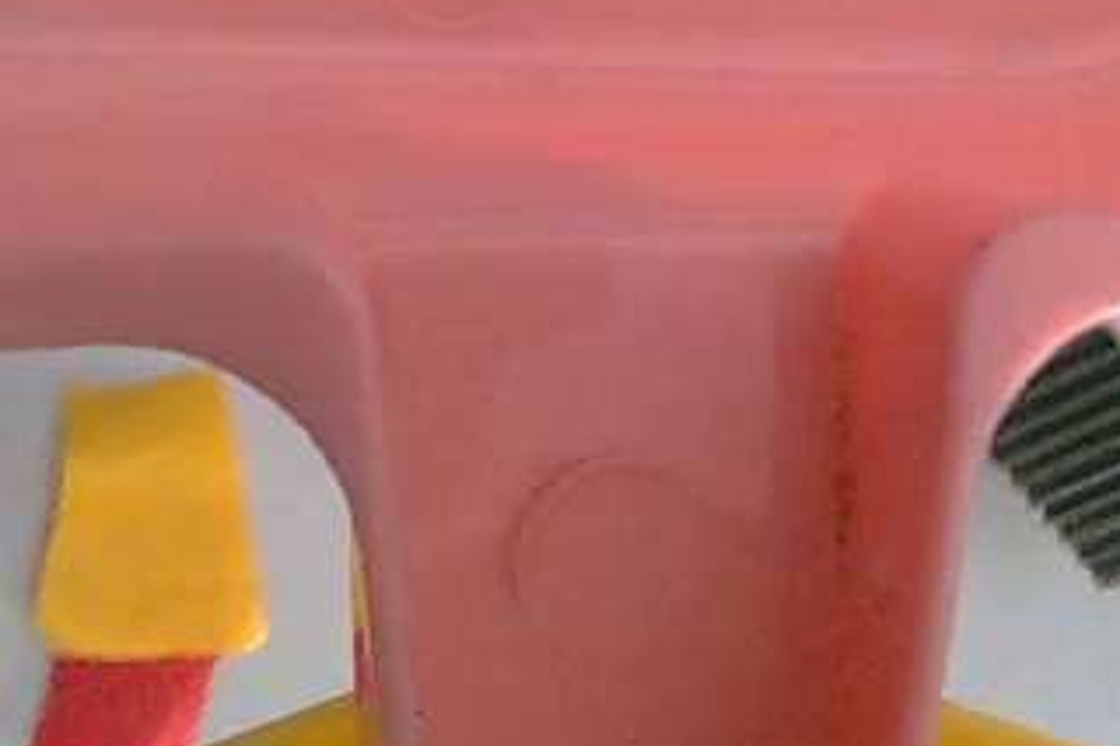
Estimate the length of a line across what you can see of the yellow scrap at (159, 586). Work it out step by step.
Physical span ≈ 5.1 cm
Edges: (37, 577), (264, 595)
Span in the image = √((264 - 37)² + (595 - 577)²) = 228 px
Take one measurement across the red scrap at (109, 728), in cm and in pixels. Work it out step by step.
Physical span ≈ 3.6 cm
Edges: (36, 728), (201, 728)
Span in the image = 201 - 36 = 165 px
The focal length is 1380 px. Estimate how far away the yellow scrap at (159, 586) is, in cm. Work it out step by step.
Depth = focal length · physical span / span in the image = 1380 · 5.1 / 228 = 30.9 cm
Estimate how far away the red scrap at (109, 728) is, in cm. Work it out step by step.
Depth = focal length · physical span / span in the image = 1380 · 3.6 / 165 = 30.1 cm
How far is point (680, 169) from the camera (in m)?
0.066
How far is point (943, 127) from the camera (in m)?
0.077
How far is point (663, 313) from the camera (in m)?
0.061
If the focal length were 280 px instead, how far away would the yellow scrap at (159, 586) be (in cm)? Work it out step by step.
Depth = focal length · physical span / span in the image = 280 · 5.1 / 228 = 6.3 cm
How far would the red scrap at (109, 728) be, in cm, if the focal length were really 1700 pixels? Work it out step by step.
Depth = focal length · physical span / span in the image = 1700 · 3.6 / 165 = 37.1 cm
